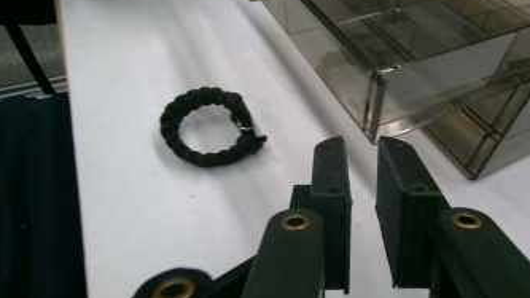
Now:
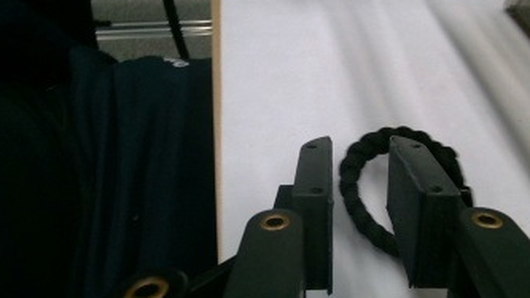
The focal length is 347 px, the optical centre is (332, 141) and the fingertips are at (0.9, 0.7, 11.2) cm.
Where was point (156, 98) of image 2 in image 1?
[24, 127]
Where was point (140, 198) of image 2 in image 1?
[24, 211]
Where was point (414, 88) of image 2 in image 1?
[228, 67]
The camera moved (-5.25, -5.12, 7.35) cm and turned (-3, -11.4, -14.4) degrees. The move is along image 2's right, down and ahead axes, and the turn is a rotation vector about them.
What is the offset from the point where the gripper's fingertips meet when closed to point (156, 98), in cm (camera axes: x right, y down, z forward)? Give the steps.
In image 1: (24, 127)
Lens distortion: small
With the camera's turn undone = (24, 127) rotated by (3, 11.4, 14.4) degrees = (141, 53)
Parallax in y = 53 - 98 = -45 px
Pixels from centre = 53 - 141 = -88 px
Depth = (focal length * move down - pixels from centre * move ahead) / parallax = (347 * (-5.12) - (-88) * 7.35) / (-45) = (-1776.64 - (-646.8)) / (-45) = -1129.84 / (-45) = 25.1 cm
Right of the camera = (x - centre x) * depth / focal length = (156 - 332) * 25.1 / 347 = -12.7 cm
Down from the camera = (y - centre y) * depth / focal length = (98 - 141) * 25.1 / 347 = -3.1 cm
Offset = (right, down, depth) - fingertips = (-12.7, -3.1, 25.1) - (0.9, 0.7, 11.2) = (-13.6, -3.8, 13.9) cm
Between the fingers? no
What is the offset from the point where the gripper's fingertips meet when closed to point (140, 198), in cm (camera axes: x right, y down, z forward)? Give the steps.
In image 1: (24, 211)
Lens distortion: small
With the camera's turn undone = (24, 211) rotated by (3, 11.4, 14.4) degrees = (126, 124)
Parallax in y = 124 - 198 = -74 px
Pixels from centre = 124 - 141 = -17 px
Depth = (focal length * move down - pixels from centre * move ahead) / parallax = (347 * (-5.12) - (-17) * 7.35) / (-74) = (-1776.64 - (-124.95)) / (-74) = -1651.69 / (-74) = 22.3 cm
Right of the camera = (x - centre x) * depth / focal length = (140 - 332) * 22.3 / 347 = -12.3 cm
Down from the camera = (y - centre y) * depth / focal length = (198 - 141) * 22.3 / 347 = 3.7 cm
Offset = (right, down, depth) - fingertips = (-12.3, 3.7, 22.3) - (0.9, 0.7, 11.2) = (-13.2, 3.0, 11.1) cm
Between the fingers? no
